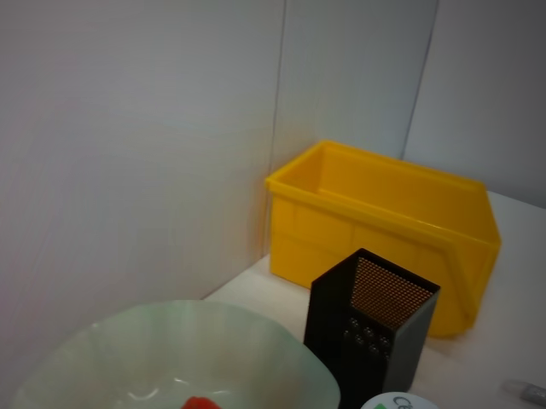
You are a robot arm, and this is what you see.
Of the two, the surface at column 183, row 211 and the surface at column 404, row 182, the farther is the surface at column 404, row 182.
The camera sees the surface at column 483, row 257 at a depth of 0.542 m.
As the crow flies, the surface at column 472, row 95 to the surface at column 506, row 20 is 0.112 m.
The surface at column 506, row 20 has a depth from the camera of 0.741 m.
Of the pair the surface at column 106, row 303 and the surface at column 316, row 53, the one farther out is the surface at column 316, row 53.
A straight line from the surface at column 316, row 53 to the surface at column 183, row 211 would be 0.223 m long.
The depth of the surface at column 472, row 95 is 0.800 m.
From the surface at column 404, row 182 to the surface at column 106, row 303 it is 0.336 m.
